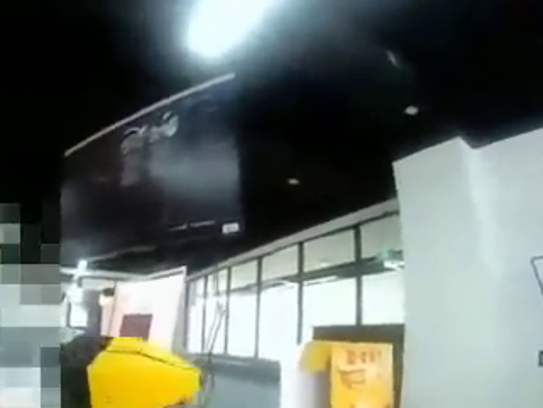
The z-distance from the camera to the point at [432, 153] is 2.86 meters.
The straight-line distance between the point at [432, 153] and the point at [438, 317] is 1.34 meters.
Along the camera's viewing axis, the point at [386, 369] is 0.47 meters out.
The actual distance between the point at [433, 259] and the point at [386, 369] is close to 2.44 meters.
